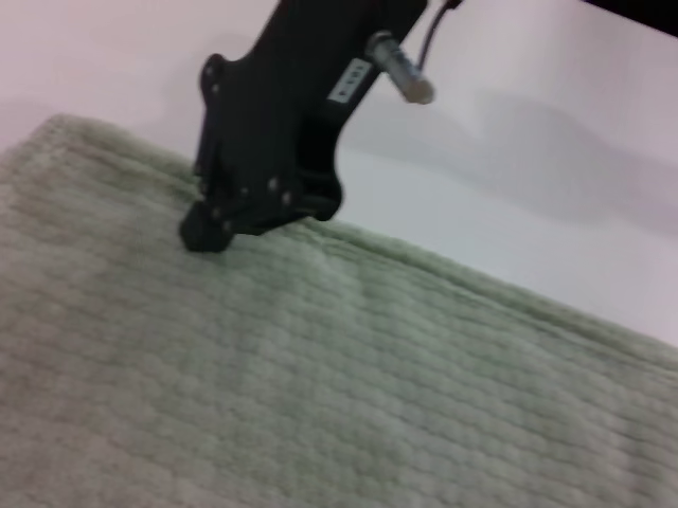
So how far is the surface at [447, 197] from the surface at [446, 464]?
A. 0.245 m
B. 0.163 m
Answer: B
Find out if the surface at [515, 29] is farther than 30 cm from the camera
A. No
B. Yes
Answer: B
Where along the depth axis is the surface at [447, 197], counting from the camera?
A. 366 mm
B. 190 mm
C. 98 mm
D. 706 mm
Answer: A
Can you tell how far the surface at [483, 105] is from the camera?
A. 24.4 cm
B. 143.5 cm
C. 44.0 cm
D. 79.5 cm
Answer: C
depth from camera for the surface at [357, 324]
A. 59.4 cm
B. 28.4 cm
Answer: B
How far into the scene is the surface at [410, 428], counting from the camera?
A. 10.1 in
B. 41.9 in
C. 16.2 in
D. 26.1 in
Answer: A
